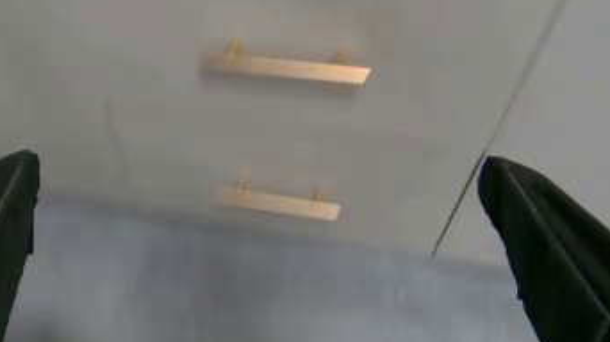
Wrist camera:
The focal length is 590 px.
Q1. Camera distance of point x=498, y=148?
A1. about 631 mm

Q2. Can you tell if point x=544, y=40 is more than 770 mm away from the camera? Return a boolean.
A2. false

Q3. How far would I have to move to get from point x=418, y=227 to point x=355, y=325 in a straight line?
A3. about 167 mm

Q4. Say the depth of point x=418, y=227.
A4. about 777 mm

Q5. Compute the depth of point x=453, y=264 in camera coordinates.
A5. about 898 mm

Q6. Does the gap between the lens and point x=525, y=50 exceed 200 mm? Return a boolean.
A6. true

